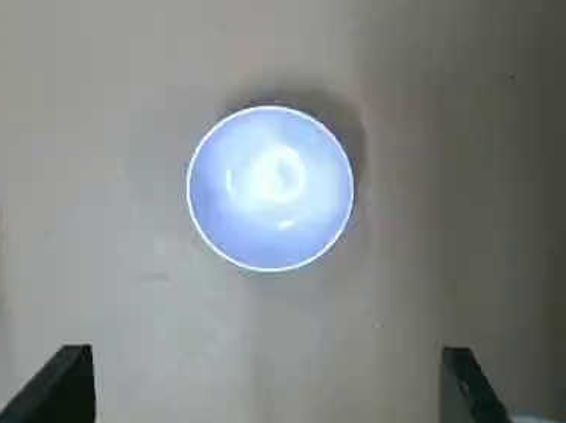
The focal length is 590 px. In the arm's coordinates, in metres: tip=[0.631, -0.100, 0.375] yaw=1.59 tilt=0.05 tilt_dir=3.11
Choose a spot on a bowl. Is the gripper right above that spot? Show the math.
Bowl: at (270, 173)
Where the gripper would land: (298, 189)
Error right in the image: about -0.025 m
Error up in the image: about 0.014 m
Image right, in the arm's axes = (cos(yaw), sin(yaw)) = (cos(1.59), sin(1.59)) = (-0.019, 1.000)
Image up, in the arm's axes = (-sin(yaw), cos(yaw)) = (-1.000, -0.019)
Move = error right * image right + error up * image up = -0.025 * (-0.019, 1.000) + 0.014 * (-1.000, -0.019) = (-0.014, -0.025) m
Target = tip + move = (0.631, -0.100) + (-0.014, -0.025) = (0.617, -0.125) m
Length of the move = sqrt((-0.014)^2 + (-0.025)^2) = 0.029 m
Lined up (within 0.02 m)? 0.029 >= 0.02, so no
